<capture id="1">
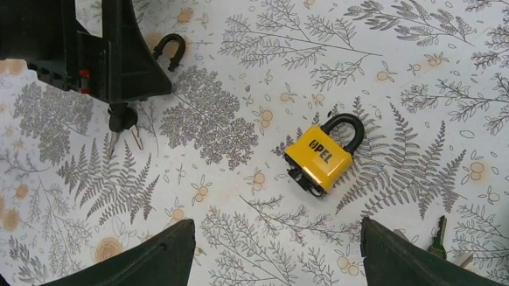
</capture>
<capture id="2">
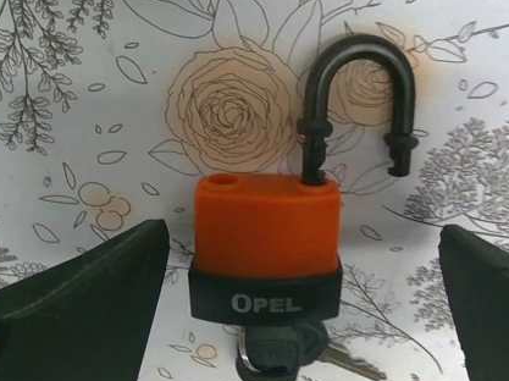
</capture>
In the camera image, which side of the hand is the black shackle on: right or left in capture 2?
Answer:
right
